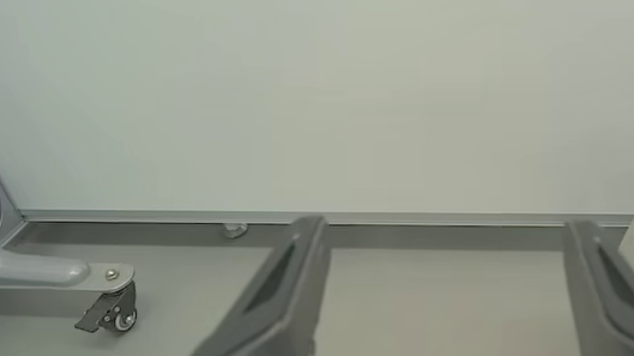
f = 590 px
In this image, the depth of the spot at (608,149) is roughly 64.0 cm.
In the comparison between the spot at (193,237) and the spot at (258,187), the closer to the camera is the spot at (258,187).
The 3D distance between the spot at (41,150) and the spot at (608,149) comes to 71.9 cm.
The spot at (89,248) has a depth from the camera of 94.6 cm.
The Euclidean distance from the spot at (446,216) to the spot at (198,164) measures 32.6 cm.
